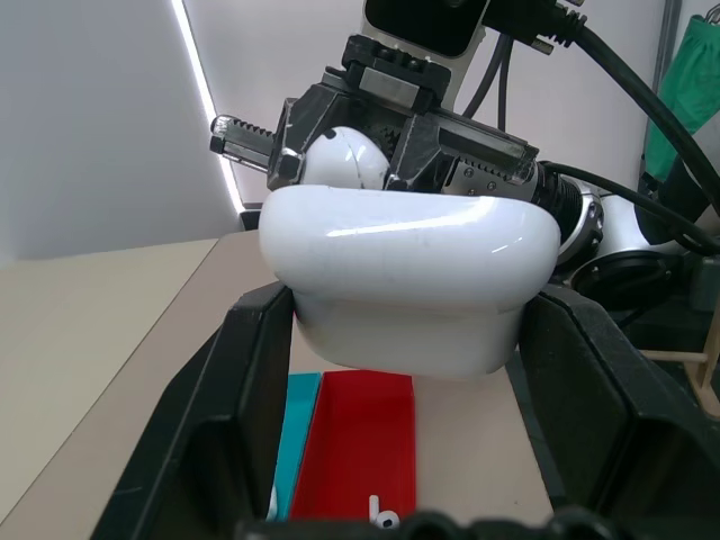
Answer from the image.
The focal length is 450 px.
Looking from the camera, how much further away is the earbud at pixel x=343, y=156 than the case at pixel x=410, y=270?
A. 8.8cm B. 2.7cm C. 15.7cm D. 4.9cm
D
Would the surface at x=519, y=294 be more than 10cm from the camera in this shot?
A. Yes B. No
B
Distance of the surface at x=353, y=145 from the lens?
A. 4.6cm B. 7.7cm C. 12.9cm D. 2.7cm
C
Estimate the camera's range to the surface at x=374, y=218.
A. 12.5cm B. 8.1cm
B
am i right that the surface at x=701, y=361 is further from camera than the surface at x=426, y=92
A. Yes B. No
A
What distance separates the surface at x=383, y=458 from the camera?
A. 54.9cm B. 17.4cm C. 9.8cm D. 30.9cm
D
In this picture, how far from the camera is the surface at x=448, y=300?
A. 15.4cm B. 53.7cm C. 28.8cm D. 8.2cm
D
Give an estimate of the distance between the earbud at pixel x=343, y=156 and the case at pixel x=410, y=270.
A. 4.0cm B. 6.1cm
B
